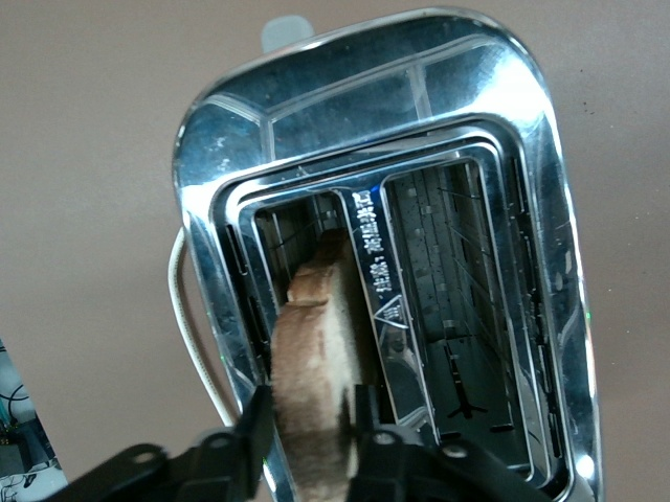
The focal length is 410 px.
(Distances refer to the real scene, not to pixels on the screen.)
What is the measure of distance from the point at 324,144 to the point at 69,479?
0.492 meters

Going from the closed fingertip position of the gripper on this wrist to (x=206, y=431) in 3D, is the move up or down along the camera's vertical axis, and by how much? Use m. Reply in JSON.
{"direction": "down", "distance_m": 0.113}

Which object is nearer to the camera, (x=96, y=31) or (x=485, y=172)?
(x=485, y=172)

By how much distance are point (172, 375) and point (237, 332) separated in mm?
265

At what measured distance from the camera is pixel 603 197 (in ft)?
1.027

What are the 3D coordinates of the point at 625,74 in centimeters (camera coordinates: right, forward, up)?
(21.0, 29.4, 13.2)

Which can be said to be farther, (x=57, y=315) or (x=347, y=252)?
(x=57, y=315)

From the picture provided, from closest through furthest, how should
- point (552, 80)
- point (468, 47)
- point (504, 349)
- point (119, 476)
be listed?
1. point (119, 476)
2. point (468, 47)
3. point (504, 349)
4. point (552, 80)

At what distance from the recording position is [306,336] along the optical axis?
14.2 centimetres

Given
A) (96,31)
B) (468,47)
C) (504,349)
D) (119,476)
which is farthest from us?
(96,31)

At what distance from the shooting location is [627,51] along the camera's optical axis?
0.954ft

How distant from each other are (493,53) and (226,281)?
0.129 meters

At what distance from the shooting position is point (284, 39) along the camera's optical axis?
0.200 metres

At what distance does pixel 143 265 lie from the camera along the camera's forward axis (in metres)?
0.370

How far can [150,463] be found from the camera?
0.108m

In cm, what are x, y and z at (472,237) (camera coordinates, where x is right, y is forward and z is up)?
(5.9, 17.9, 0.8)

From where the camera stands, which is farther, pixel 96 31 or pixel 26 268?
pixel 26 268

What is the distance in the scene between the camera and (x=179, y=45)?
0.326 metres

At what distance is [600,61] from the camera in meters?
0.294

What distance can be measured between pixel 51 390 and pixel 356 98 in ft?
1.467

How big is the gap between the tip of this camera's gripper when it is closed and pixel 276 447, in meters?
0.023

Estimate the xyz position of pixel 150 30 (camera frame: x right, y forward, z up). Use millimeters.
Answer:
(-153, 326, 183)

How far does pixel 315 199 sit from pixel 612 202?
267 mm

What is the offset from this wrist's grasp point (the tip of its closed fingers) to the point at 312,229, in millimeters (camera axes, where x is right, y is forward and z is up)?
(-3, 39, 75)

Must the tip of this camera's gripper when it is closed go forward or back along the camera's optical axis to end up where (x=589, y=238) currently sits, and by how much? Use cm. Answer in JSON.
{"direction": "forward", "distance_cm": 15.6}

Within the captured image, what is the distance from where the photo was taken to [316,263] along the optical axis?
0.568 feet
